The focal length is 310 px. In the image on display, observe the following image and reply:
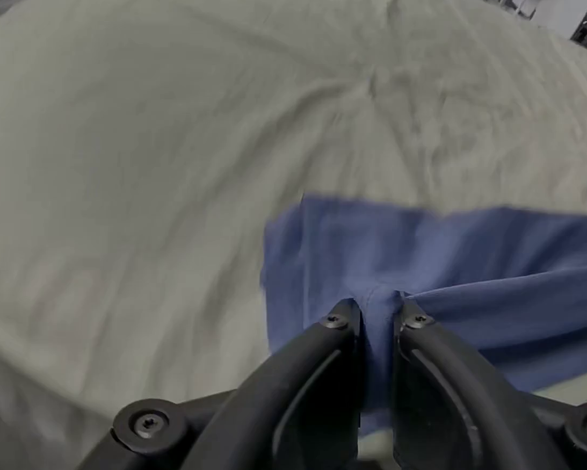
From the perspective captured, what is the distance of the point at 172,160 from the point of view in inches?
9.12

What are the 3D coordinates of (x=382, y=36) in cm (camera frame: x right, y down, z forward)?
(12.1, -29.4, 37.5)

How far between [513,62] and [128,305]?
68.2 cm

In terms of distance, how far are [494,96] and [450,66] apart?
0.08 meters

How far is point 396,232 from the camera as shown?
21.0cm

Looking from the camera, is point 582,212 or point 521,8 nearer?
point 582,212

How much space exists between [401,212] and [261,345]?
13.6 cm

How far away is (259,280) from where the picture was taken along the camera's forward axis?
19.1cm

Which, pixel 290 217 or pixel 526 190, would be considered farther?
pixel 526 190

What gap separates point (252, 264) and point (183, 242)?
4.9cm

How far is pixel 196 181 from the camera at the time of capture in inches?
8.84

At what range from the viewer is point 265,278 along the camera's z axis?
0.19m

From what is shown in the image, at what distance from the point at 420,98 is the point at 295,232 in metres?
0.23

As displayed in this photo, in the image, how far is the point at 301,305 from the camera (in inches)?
7.09

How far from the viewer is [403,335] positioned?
0.08 m

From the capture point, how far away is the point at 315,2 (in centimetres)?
41.6

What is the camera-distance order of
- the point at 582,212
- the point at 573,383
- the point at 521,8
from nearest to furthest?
the point at 573,383
the point at 582,212
the point at 521,8

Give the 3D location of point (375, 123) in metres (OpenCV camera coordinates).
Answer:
(0.077, -0.106, 0.270)

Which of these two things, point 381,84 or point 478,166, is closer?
point 478,166

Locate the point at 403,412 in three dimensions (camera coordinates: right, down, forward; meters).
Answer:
(0.030, 0.059, 0.086)

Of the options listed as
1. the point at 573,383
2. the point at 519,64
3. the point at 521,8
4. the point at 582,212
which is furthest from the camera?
the point at 521,8

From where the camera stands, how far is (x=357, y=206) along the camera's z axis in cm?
22.0

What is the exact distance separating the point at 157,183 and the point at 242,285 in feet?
0.34
